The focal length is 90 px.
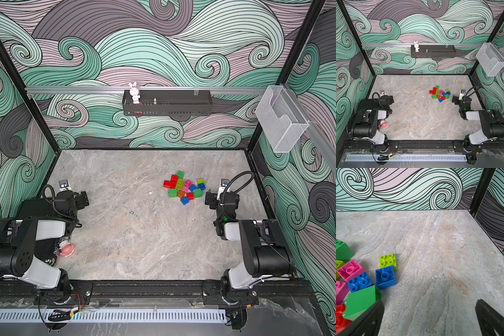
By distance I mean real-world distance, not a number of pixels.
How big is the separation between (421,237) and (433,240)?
0.040 metres

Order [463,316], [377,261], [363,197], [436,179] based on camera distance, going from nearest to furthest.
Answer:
[463,316] < [377,261] < [436,179] < [363,197]

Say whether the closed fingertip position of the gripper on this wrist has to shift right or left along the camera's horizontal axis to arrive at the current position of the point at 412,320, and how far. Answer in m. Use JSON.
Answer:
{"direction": "left", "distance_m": 0.021}

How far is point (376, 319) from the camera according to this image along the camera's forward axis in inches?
3.57

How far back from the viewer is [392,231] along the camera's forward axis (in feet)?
1.027

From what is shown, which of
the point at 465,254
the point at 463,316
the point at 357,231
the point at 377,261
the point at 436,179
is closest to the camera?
the point at 463,316

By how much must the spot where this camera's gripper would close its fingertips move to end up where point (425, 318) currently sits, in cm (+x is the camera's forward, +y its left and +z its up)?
(6.5, -0.1, -5.6)

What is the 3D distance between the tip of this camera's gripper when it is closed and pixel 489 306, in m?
0.055

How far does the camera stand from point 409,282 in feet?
0.659

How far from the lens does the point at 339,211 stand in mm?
380

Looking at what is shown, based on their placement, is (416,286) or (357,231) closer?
(416,286)

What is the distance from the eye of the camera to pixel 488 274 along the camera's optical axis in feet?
0.710

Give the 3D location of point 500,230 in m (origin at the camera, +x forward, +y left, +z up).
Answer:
(0.309, -0.281, 0.070)

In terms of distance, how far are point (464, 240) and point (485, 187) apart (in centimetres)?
26.7

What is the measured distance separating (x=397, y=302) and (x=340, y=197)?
443 millimetres

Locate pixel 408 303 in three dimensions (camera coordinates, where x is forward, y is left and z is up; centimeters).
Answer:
(17.6, 2.0, -8.7)

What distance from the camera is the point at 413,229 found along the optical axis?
0.324 m

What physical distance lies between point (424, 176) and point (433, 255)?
0.302 m

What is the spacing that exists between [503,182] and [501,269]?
0.280m

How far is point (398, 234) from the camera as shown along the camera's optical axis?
0.304 m

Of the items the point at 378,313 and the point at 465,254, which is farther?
the point at 465,254

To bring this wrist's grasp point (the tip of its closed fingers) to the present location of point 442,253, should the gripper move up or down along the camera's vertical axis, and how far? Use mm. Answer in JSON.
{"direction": "up", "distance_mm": 45}

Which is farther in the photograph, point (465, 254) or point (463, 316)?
point (465, 254)

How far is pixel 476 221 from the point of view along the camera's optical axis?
1.244 feet

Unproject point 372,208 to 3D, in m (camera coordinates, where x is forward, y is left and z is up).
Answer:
(0.423, 0.202, 0.173)

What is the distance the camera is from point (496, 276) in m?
0.214

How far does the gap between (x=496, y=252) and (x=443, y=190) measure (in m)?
0.306
